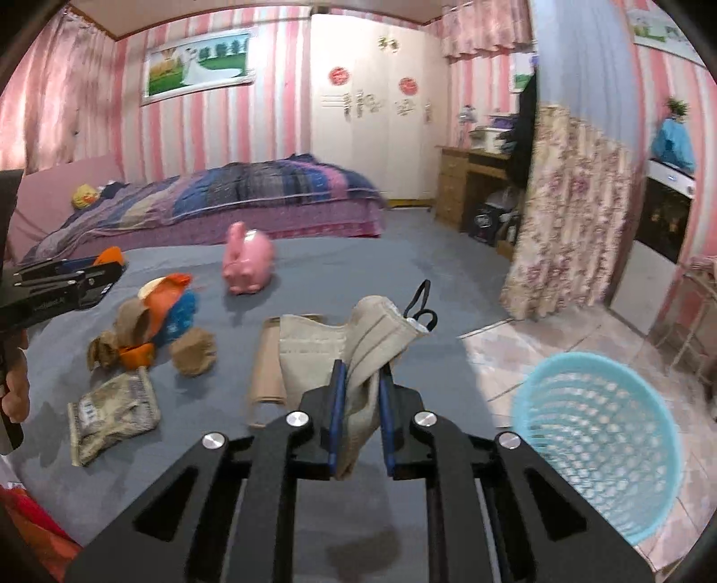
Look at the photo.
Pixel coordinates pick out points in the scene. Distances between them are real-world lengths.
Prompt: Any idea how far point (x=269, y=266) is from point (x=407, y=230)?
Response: Roughly 78.8 in

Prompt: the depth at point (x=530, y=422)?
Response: Roughly 11.3 in

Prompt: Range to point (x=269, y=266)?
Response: Roughly 15.1 in

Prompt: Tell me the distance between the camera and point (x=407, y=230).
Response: Roughly 88.6 in

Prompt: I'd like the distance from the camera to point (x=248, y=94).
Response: Roughly 88.7 in

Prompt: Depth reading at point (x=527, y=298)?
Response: Roughly 40.7 in

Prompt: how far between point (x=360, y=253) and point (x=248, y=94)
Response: Roughly 118.8 in

